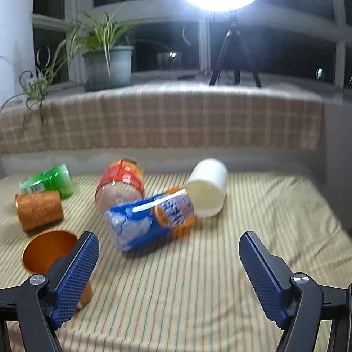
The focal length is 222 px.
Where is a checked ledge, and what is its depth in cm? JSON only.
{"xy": [154, 119], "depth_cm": 48.4}
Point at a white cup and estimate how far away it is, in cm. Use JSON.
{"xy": [208, 187], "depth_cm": 35.0}
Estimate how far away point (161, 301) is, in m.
0.237
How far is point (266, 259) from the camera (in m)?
0.084
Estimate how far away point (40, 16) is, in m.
0.663
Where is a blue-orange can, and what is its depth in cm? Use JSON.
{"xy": [149, 219], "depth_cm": 30.0}
